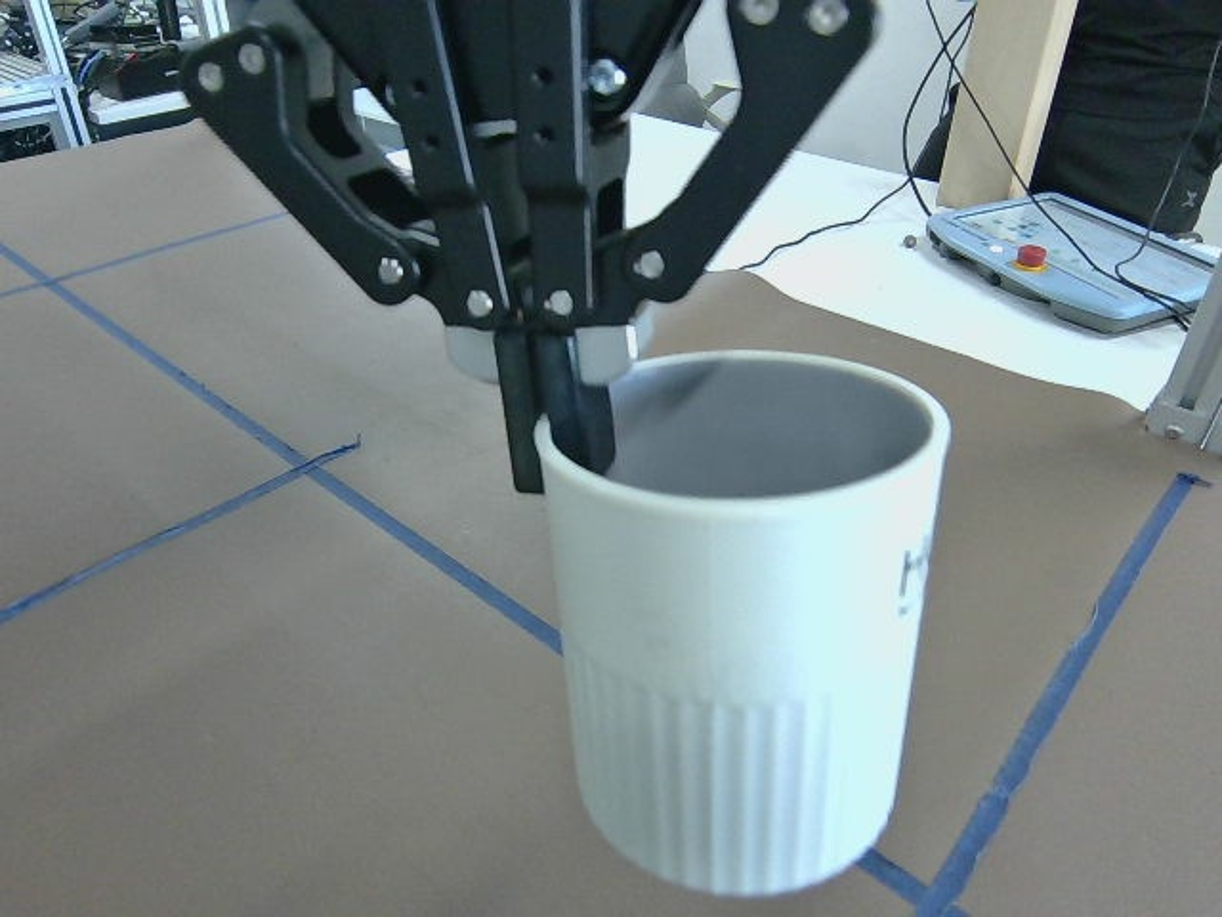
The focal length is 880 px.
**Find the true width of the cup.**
0.073 m, roughly.

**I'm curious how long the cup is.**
That's around 0.121 m.

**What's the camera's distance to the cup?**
0.150 m from the camera.

